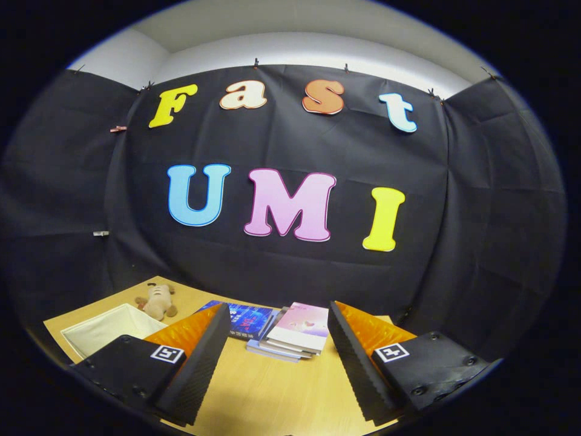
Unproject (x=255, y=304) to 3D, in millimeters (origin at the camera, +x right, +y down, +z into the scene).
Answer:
(-160, 462, 839)

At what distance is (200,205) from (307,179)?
1.618 feet

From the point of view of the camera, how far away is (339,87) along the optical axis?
749 millimetres

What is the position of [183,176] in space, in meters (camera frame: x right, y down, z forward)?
(-0.509, -0.233, 0.833)

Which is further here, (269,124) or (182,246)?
(182,246)

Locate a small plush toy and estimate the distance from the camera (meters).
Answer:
(157, 301), 0.542 meters

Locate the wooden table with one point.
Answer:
(265, 393)

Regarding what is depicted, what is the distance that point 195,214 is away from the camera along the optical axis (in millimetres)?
839

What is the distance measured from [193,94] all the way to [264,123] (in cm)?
53.0

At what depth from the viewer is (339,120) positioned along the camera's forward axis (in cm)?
77.1

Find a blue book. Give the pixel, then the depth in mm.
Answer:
(247,320), 542 mm

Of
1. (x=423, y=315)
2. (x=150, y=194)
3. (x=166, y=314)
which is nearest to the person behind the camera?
(x=166, y=314)

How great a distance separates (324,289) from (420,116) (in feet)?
3.66

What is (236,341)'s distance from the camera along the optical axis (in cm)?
49.0

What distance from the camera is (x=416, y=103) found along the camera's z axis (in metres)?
0.73

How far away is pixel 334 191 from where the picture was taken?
0.79 meters

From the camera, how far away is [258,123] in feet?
2.56

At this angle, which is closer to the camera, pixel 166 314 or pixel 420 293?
pixel 166 314

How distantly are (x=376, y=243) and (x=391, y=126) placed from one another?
2.062ft

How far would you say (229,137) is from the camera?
0.80 m
